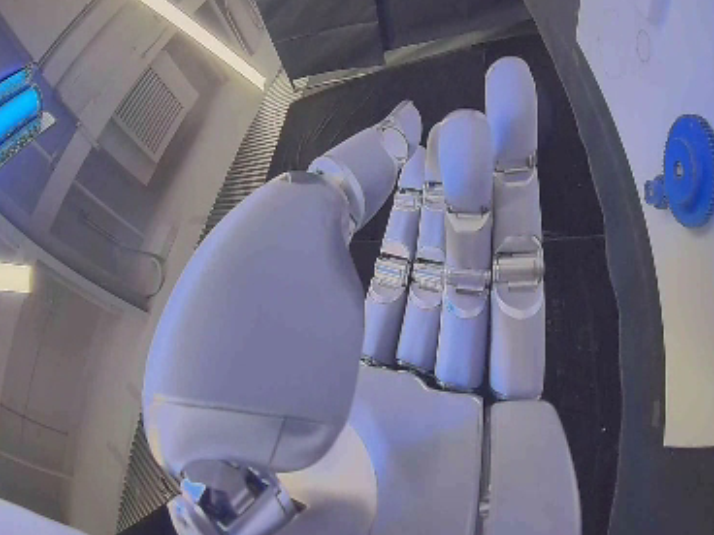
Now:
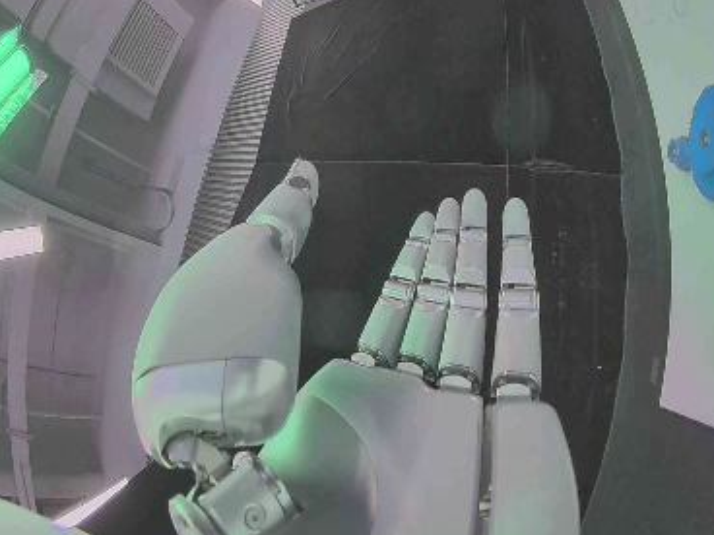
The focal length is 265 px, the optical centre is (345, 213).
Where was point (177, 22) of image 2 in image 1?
[183, 95]
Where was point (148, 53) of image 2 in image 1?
[152, 120]
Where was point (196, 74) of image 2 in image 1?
[197, 148]
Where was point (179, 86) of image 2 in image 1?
[179, 157]
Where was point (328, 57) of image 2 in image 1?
[323, 141]
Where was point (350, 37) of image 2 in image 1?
[344, 123]
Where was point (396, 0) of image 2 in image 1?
[388, 89]
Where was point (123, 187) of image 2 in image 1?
[116, 246]
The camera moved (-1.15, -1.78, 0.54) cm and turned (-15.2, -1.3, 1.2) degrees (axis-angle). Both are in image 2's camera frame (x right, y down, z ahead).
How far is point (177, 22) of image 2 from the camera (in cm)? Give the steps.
Match in image 1: (183, 95)
Lens distortion: too large to triangulate
Depth ≈ 146.1 cm
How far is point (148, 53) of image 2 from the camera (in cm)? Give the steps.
Match in image 1: (152, 120)
Lens distortion: too large to triangulate
Depth ≈ 134.9 cm
